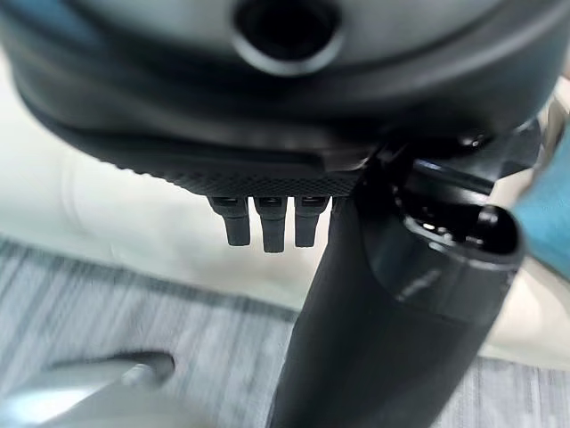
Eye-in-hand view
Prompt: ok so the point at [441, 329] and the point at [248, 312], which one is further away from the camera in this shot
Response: the point at [248, 312]

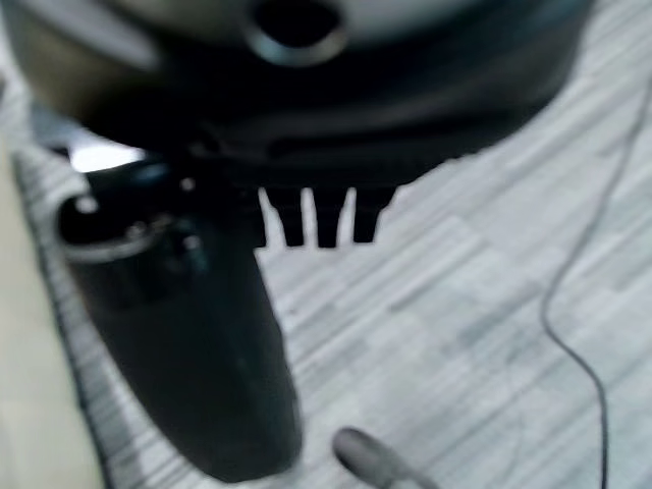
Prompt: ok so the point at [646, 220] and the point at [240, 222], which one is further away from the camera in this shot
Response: the point at [646, 220]

